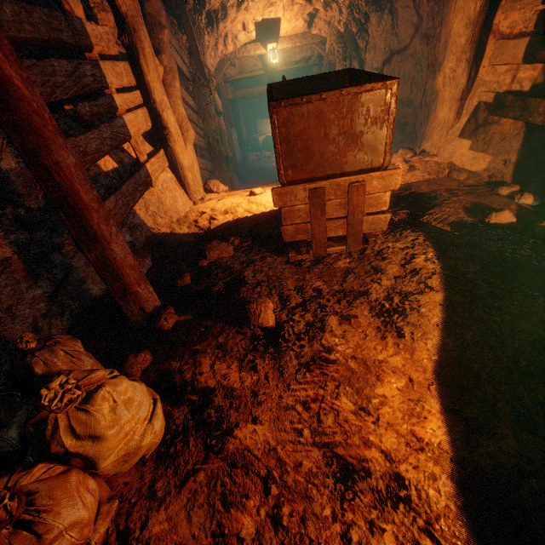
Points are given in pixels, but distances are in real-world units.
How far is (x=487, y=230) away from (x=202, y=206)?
3.71 m

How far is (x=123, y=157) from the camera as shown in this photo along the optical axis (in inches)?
137

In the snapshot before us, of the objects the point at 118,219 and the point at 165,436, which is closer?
the point at 165,436

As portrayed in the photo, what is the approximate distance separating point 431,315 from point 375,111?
1710 mm

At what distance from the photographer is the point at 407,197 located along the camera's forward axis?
383cm

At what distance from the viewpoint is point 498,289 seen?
2.18 meters

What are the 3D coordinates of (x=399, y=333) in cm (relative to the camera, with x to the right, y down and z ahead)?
(98, 47, 211)

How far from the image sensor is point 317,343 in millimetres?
2105

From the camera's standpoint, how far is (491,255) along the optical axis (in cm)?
250

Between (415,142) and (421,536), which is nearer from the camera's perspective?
(421,536)

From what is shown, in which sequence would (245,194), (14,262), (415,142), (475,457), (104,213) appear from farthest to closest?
(415,142), (245,194), (14,262), (104,213), (475,457)

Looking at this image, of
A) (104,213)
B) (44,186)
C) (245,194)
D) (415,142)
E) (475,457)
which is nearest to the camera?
(475,457)

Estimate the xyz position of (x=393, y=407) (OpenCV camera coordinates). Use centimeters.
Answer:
(78, 86, 174)

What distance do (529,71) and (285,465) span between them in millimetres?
4797

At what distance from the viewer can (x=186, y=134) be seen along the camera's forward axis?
4.42m

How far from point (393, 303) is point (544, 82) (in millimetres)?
3260

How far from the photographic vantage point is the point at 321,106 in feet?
7.23

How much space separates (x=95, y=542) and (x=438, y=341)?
233 centimetres

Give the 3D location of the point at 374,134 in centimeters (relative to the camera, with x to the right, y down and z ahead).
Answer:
(88, -119, 235)

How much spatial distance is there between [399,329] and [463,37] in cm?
395

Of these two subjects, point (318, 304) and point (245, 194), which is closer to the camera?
point (318, 304)

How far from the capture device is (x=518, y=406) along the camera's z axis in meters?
1.65

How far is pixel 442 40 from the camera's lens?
4.66 m
